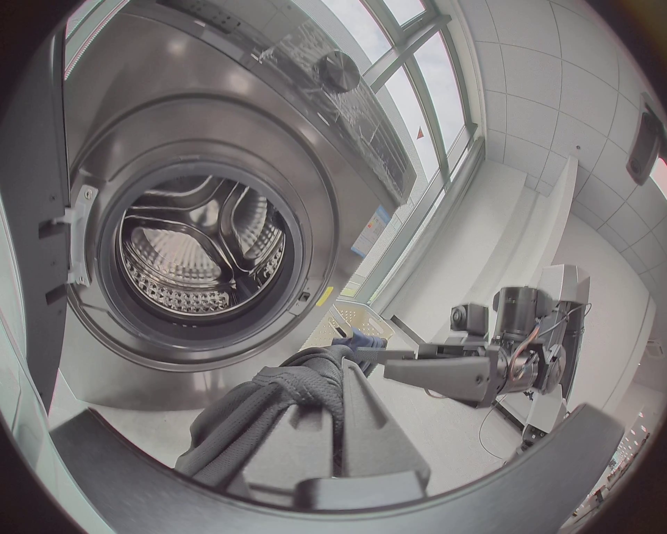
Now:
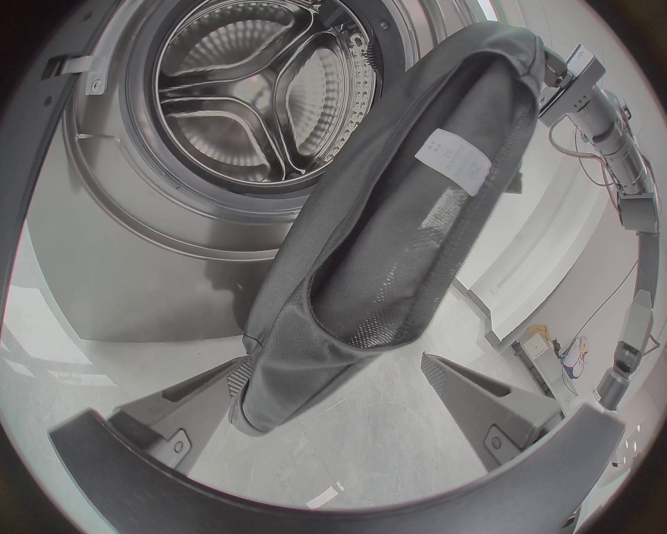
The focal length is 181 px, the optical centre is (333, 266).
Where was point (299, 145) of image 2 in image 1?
[245, 251]
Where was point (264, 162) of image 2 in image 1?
[215, 267]
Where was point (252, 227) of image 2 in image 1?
[196, 352]
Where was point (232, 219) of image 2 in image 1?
[182, 350]
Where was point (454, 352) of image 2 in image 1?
[407, 411]
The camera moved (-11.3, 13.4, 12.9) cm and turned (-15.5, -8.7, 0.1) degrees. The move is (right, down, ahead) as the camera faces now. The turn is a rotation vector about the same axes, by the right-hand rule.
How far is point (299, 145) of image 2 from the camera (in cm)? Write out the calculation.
In image 1: (245, 251)
Lens distortion: too large to triangulate
Estimated depth ≈ 44.0 cm
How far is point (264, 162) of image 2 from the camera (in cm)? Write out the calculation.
In image 1: (215, 267)
Lens distortion: too large to triangulate
Estimated depth ≈ 42.2 cm
